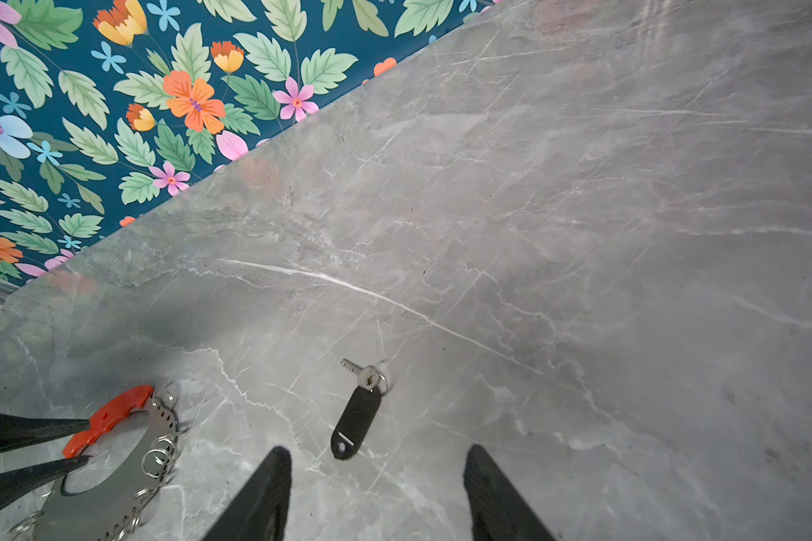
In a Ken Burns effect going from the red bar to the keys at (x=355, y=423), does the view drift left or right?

right

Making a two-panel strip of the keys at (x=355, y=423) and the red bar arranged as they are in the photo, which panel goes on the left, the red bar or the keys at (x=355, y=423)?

the red bar

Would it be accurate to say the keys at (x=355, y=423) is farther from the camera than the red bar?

no

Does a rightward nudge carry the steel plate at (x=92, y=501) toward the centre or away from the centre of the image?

toward the centre

